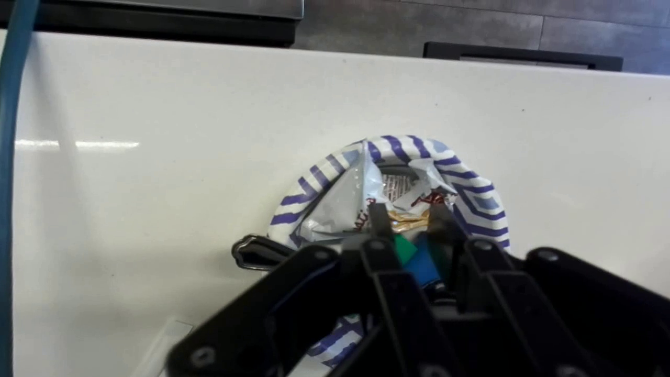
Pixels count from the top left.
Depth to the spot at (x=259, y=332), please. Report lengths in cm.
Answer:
9 cm.
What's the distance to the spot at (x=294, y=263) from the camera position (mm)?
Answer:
116 mm.
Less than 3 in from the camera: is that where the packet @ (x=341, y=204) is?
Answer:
No.
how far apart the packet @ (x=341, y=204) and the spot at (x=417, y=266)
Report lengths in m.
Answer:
0.05 m.
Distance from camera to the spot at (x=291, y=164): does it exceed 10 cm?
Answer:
Yes.
